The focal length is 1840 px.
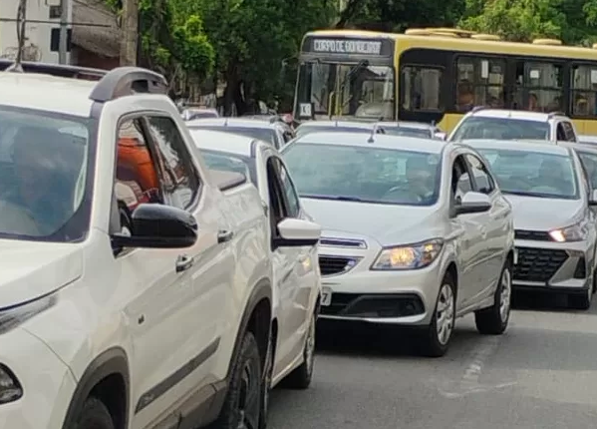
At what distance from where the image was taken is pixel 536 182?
1895 centimetres

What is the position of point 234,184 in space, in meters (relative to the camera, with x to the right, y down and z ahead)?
(-0.30, -0.14, 8.65)

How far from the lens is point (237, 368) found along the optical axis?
8058 mm

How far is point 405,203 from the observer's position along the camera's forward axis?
14.1 meters

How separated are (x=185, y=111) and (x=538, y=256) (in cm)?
879

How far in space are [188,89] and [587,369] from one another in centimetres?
5520

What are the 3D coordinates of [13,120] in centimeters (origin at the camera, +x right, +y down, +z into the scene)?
(-105, -35, 687)

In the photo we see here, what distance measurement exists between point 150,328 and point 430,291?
6.88 metres

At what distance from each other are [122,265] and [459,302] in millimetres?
8015

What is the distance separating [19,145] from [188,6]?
165ft

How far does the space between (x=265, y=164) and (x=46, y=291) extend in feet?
18.5

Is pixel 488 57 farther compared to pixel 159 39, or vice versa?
pixel 159 39

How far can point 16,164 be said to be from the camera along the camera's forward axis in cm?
663

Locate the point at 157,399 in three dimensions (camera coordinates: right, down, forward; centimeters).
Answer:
(-51, 68, 678)

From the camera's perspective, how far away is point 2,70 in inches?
302

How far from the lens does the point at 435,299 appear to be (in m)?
13.4

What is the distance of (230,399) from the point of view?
8035 millimetres

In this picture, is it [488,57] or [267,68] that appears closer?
[488,57]

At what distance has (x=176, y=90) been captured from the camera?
208 feet

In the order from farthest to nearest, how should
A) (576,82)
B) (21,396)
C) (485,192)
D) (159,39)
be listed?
(159,39)
(576,82)
(485,192)
(21,396)

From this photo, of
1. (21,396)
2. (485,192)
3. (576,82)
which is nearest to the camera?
(21,396)

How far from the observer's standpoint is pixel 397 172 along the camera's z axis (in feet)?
47.8

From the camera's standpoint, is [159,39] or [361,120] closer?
[361,120]
